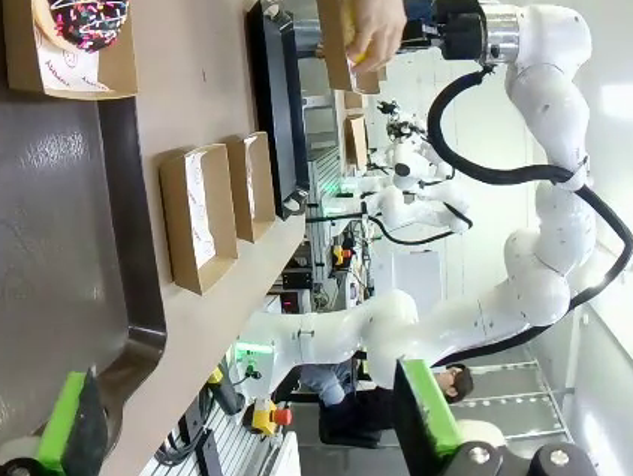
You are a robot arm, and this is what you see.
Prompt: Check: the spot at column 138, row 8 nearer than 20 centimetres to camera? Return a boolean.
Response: False

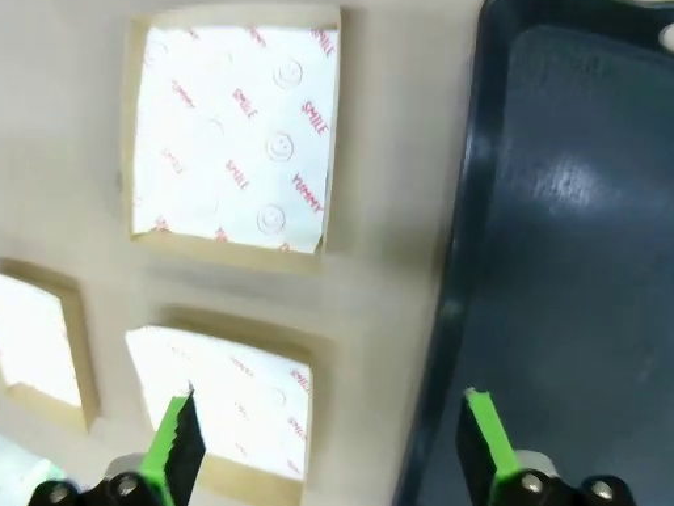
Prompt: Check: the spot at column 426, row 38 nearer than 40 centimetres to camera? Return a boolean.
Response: True

